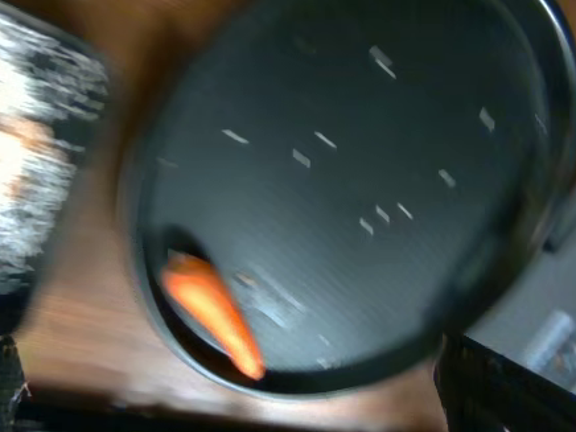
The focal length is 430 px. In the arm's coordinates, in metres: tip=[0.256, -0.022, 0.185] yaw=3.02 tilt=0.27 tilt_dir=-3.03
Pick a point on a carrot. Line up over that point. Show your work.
Carrot: at (194, 286)
Where the gripper would land: (151, 149)
Offset right in the image ~ 0.023 m
Offset up in the image ~ -0.097 m
Image right, in the arm's axes = (cos(yaw), sin(yaw)) = (cos(3.02), sin(3.02)) = (-0.993, 0.121)
Image up, in the arm's axes = (-sin(yaw), cos(yaw)) = (-0.121, -0.993)
Move = offset right * image right + offset up * image up = 0.023 * (-0.993, 0.121) + (-0.097) * (-0.121, -0.993) = (-0.011, 0.099) m
Target = tip + move = (0.256, -0.022) + (-0.011, 0.099) = (0.245, 0.077) m
Distance to move = sqrt((-0.011)**2 + 0.099**2) = 0.100 m
Lined up already (within 0.02 m)? 0.100 >= 0.02, so no
